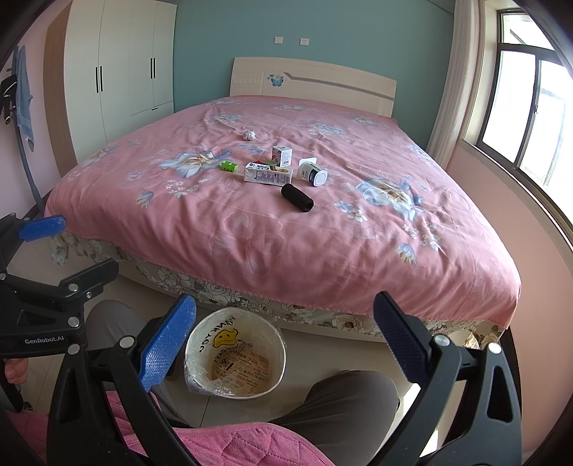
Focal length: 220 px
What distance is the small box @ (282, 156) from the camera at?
The camera sees the small box @ (282, 156) at a depth of 62.0cm.
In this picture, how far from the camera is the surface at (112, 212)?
The distance from the camera to the surface at (112, 212) comes out to 44.1cm.
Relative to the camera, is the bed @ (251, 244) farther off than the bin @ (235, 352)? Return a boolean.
false
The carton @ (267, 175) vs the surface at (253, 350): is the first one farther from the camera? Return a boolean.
false
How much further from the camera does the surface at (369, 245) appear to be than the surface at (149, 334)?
The additional distance from the camera to the surface at (369, 245), beyond the surface at (149, 334), is 34.7cm.
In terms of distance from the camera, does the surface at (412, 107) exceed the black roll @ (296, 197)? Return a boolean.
true
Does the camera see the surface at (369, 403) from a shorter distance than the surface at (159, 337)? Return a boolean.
false
